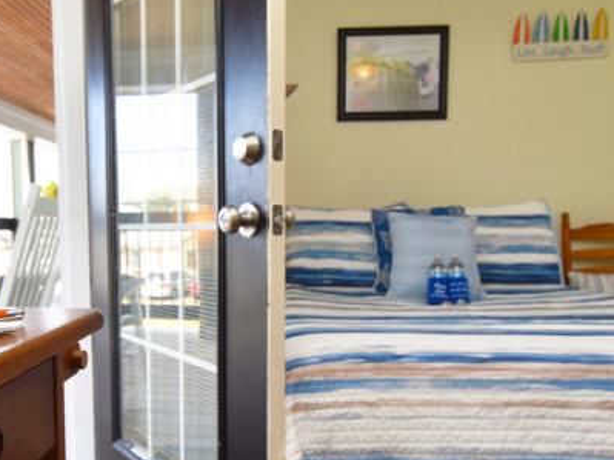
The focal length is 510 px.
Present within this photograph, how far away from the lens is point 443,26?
2.71 m

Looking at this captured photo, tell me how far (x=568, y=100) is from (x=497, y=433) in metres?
2.18

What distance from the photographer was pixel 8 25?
323cm

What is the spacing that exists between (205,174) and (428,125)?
6.04 feet

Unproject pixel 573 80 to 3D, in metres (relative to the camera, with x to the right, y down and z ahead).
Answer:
(1.35, -0.77, 2.77)

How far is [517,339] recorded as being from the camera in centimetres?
131

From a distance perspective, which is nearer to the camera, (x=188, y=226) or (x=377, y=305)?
(x=188, y=226)

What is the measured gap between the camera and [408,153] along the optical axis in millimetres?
2751

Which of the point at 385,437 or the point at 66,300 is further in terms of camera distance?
the point at 66,300

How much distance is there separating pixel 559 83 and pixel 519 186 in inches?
22.1

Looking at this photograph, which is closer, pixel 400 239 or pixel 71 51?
pixel 71 51

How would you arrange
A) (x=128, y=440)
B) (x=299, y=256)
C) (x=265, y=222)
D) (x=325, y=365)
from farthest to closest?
(x=299, y=256) → (x=128, y=440) → (x=325, y=365) → (x=265, y=222)

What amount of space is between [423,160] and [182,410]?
1946 millimetres

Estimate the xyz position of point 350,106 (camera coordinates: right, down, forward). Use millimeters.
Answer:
(210, -651, 2714)

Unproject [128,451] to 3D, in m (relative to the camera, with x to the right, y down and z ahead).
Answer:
(-0.52, 0.63, 1.40)

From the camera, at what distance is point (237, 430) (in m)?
1.06

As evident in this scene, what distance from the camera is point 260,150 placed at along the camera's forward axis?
3.18 feet

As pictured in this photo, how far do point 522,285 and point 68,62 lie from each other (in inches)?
76.1

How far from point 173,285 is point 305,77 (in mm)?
1739

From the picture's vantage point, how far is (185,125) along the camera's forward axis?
4.04ft

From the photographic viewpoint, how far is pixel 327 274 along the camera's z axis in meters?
2.09

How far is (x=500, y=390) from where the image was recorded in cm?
116

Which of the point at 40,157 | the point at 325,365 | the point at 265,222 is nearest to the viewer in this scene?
the point at 265,222
